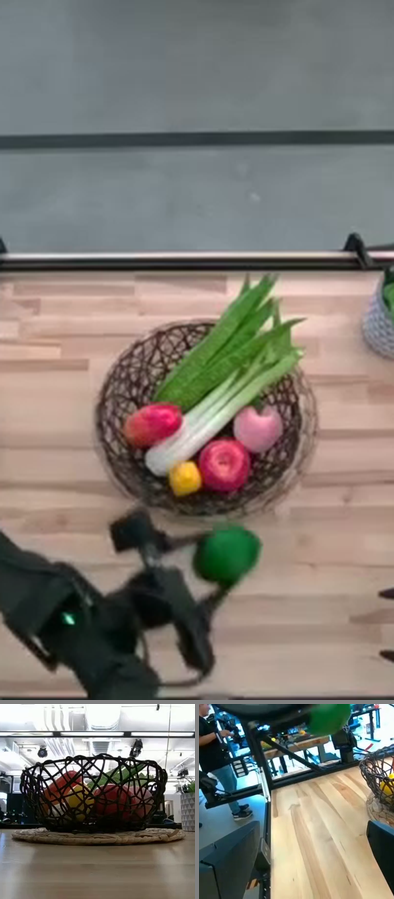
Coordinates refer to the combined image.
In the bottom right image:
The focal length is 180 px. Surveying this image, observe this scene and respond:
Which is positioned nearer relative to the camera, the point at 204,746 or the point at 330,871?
the point at 330,871

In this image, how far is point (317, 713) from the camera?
10.21 inches

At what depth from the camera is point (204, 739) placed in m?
1.846

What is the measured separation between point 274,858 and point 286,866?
0.034m

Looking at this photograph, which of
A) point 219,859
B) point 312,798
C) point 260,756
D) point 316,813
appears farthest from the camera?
point 260,756

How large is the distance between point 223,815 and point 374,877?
2604mm

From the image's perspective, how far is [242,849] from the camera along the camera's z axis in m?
0.080

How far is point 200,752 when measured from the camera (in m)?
1.897

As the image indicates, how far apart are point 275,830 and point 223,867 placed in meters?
0.373

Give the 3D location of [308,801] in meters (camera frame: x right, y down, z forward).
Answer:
(0.039, 0.001, 0.549)

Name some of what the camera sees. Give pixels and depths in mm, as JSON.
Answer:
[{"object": "person", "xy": [210, 748], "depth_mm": 1900}]

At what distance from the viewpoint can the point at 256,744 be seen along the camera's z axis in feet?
2.211

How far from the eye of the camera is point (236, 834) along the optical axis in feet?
0.275

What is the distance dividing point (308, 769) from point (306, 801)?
267 mm

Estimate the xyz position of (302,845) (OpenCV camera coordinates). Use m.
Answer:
(0.013, 0.091, 0.369)

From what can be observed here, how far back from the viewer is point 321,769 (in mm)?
744

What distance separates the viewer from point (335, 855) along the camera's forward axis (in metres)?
0.325

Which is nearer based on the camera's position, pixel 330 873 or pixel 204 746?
pixel 330 873
